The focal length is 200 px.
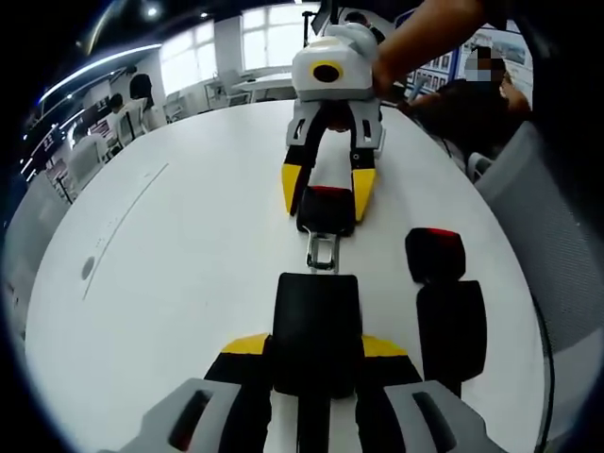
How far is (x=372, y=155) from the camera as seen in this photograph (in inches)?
6.42

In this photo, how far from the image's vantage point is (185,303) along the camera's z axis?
13.7 cm

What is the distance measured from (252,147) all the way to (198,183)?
11.5 centimetres

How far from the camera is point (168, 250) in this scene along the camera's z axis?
17.1 centimetres

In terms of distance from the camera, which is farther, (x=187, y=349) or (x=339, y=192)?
(x=339, y=192)

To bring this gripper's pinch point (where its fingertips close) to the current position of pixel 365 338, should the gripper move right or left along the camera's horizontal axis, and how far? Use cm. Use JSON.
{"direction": "right", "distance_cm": 2.5}

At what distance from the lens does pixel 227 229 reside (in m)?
0.187

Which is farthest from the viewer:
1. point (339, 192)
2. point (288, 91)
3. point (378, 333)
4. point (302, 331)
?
point (288, 91)

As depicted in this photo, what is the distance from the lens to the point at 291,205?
186 millimetres

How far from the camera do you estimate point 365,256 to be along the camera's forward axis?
167 millimetres

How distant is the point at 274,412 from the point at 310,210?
0.515 feet

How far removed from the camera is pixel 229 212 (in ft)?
0.662

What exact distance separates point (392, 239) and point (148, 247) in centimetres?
26.3

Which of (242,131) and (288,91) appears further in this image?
(288,91)

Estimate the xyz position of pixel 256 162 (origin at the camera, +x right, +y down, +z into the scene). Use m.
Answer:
(-0.082, -0.116, 0.267)

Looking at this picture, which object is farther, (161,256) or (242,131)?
(242,131)

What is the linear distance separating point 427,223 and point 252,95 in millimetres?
2010

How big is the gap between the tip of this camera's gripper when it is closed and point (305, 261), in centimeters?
6.5

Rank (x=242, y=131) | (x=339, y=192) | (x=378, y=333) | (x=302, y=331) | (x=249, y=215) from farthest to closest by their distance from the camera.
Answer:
(x=242, y=131)
(x=249, y=215)
(x=339, y=192)
(x=378, y=333)
(x=302, y=331)

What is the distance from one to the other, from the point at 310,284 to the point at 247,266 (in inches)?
2.83

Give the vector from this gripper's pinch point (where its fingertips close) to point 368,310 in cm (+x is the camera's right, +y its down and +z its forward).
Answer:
(3.7, -0.8, 2.1)

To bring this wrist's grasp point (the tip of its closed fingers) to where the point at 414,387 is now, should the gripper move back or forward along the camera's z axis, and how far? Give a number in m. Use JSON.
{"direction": "back", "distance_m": 0.063}

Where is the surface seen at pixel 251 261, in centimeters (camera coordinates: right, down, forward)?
(-5.2, 1.6, 16.4)

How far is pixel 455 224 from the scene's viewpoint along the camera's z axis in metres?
0.192

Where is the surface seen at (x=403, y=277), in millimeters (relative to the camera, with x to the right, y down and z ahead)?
(75, 29, 153)

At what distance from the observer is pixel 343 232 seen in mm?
173

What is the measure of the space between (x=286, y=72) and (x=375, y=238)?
3699mm
